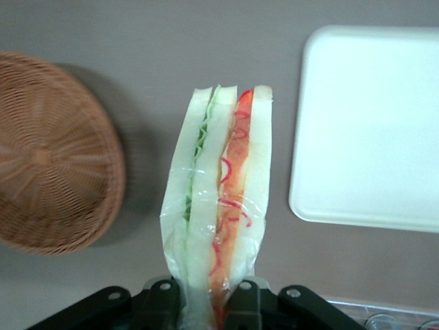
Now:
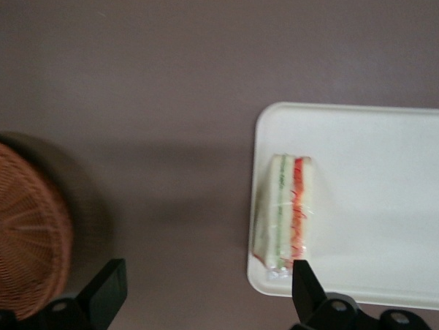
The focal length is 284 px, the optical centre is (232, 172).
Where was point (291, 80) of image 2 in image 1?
[342, 5]
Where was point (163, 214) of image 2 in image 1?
hidden
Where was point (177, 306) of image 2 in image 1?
hidden
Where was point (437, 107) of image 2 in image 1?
out of view
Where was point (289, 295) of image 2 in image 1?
[328, 222]
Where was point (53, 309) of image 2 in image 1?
on the gripper
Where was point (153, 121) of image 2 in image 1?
[201, 49]
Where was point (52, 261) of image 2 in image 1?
[104, 190]
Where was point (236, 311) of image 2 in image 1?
[276, 238]
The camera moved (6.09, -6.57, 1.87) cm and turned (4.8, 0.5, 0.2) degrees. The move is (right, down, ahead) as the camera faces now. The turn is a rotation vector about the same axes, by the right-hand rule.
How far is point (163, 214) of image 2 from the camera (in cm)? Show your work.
In image 1: hidden, so can't triangulate
Depth by eye: about 40.4 cm
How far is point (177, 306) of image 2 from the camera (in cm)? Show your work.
In image 1: hidden, so can't triangulate
Depth by eye: about 43.2 cm
